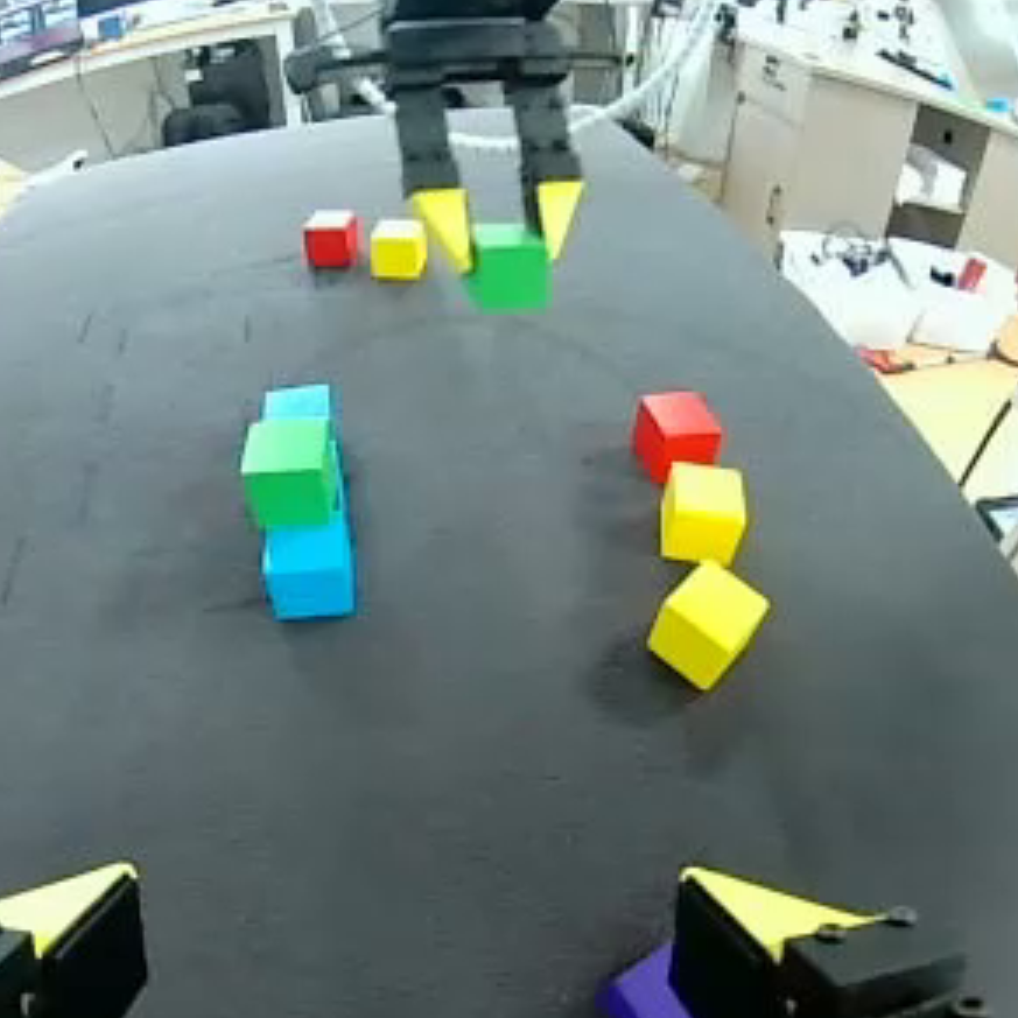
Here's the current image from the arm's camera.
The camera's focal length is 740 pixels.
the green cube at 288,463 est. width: 1.3in
